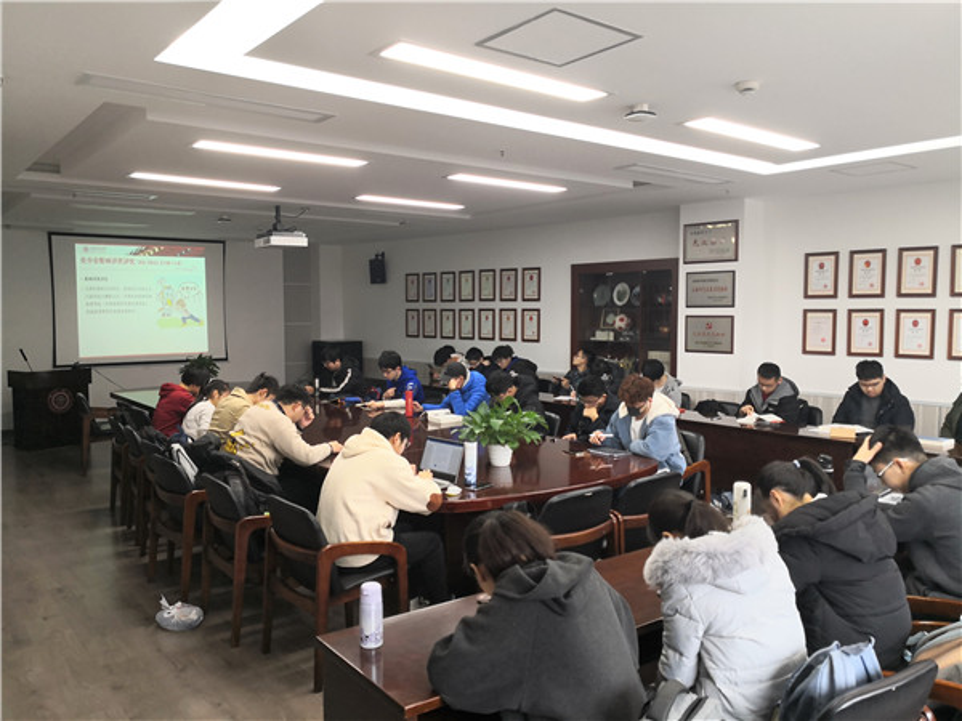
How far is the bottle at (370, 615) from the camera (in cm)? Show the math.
Edges: (371, 580), (370, 650)
Real size ≈ 19.2 cm
Size in pixels = sqrt((371 - 370)^2 + (650 - 580)^2) = 70 px
Focal length ≈ 750 px
Depth = focal length * real size / size in pixels = 750 * 19.2 / 70 = 205.7 cm
